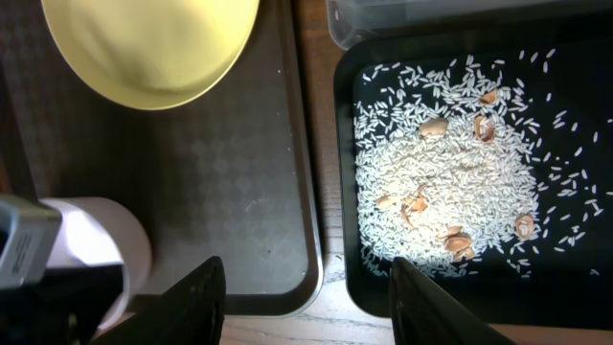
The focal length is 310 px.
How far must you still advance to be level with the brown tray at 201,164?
172mm.

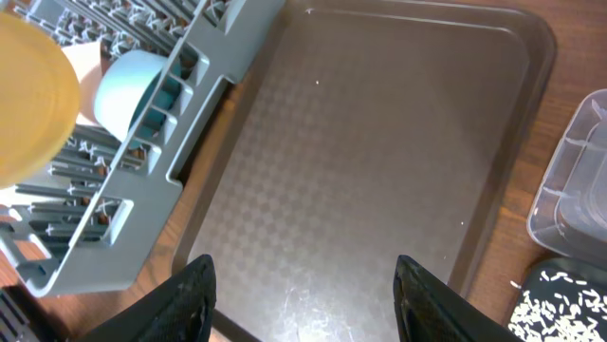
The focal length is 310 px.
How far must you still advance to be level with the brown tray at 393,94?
253mm.

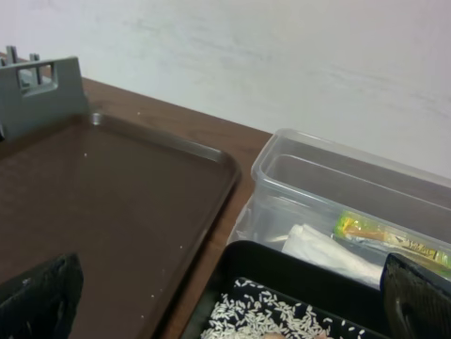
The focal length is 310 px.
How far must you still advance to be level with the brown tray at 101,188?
256mm.

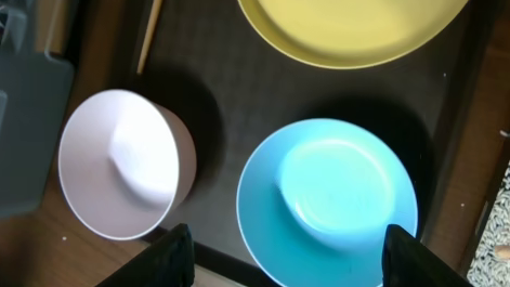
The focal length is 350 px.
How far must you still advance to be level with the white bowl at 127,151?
215mm.

